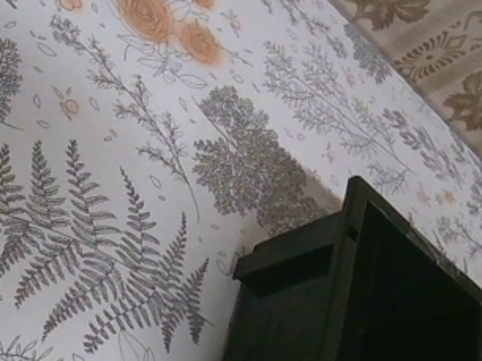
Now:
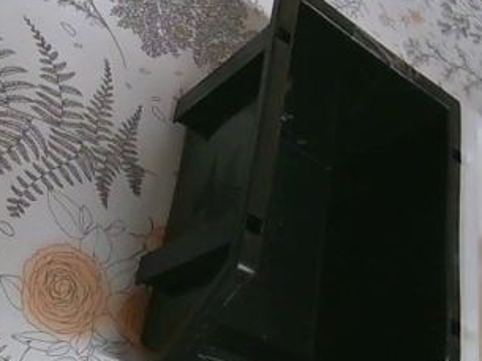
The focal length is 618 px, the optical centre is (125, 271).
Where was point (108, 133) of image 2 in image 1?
[177, 282]
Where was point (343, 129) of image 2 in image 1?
[384, 304]
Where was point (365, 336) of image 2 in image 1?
out of view
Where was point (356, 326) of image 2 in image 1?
out of view
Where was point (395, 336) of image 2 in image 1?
out of view
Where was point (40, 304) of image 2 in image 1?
out of view
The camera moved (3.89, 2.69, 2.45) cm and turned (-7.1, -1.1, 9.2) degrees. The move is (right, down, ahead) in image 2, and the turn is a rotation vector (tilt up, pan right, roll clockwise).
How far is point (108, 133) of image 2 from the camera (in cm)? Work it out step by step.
Same point in image 1: (177, 282)
Lens distortion: small
Corrected for the turn = (177, 282) rotated by (7.1, 1.1, -9.2) degrees = (184, 196)
Parallax in x = 184 - 108 = 76 px
Pixels from centre = 184 - 125 = 59 px
Depth = (focal length * move right - pixels from centre * move ahead) / parallax = (618 * 3.89 - 59 * 2.45) / 76 = (2404.02 - 144.55) / 76 = 2259.47 / 76 = 29.7 cm
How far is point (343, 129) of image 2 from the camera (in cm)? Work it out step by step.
Same point in image 1: (384, 304)
Lens distortion: small
Corrected for the turn = (384, 304) rotated by (7.1, 1.1, -9.2) degrees = (395, 184)
Parallax in y = 184 - 129 = 55 px
Pixels from centre = 184 - 271 = -87 px
Depth = (focal length * move down - pixels from centre * move ahead) / parallax = (618 * 2.69 - (-87) * 2.45) / 55 = (1662.42 - (-213.15)) / 55 = 1875.57 / 55 = 34.1 cm
